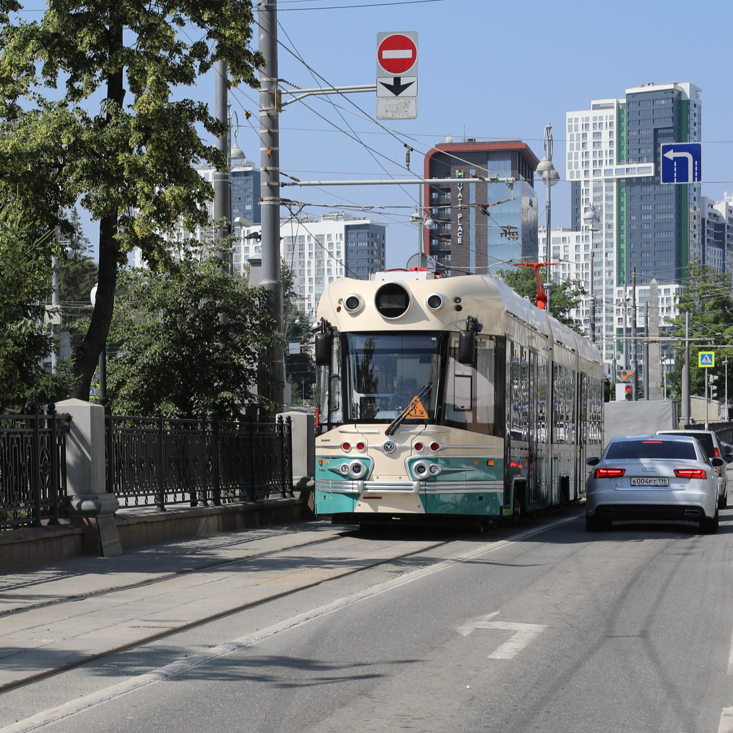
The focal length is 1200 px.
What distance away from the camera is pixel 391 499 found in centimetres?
1573

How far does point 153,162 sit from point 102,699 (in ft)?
38.4

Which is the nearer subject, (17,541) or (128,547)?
(17,541)

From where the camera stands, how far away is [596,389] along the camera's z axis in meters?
27.1

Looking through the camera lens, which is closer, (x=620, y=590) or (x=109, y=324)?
(x=620, y=590)

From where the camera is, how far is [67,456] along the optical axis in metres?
13.7

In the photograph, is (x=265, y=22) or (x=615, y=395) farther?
(x=615, y=395)

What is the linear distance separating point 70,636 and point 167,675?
1653mm

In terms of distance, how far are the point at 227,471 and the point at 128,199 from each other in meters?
4.31

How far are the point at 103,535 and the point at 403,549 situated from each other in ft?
12.0

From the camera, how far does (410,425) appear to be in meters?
15.7

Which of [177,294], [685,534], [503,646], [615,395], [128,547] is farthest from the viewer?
[615,395]

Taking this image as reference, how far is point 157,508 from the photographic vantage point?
15898 mm

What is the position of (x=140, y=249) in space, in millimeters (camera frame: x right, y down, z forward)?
(-3500, -1814, 18672)

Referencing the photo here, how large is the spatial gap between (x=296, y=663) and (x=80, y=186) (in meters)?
11.6

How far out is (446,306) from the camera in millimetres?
16109

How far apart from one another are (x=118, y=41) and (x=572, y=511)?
41.4 ft

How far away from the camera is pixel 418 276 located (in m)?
16.8

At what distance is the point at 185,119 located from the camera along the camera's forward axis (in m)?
17.5

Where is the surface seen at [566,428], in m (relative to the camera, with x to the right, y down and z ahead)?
(3.72, 1.15, 22.36)

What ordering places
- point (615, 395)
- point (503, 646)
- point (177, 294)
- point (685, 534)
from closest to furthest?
point (503, 646)
point (685, 534)
point (177, 294)
point (615, 395)

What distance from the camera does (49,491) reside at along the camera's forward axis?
13.3 meters

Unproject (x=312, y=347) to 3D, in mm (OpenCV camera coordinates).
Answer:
(-820, -294, 18328)
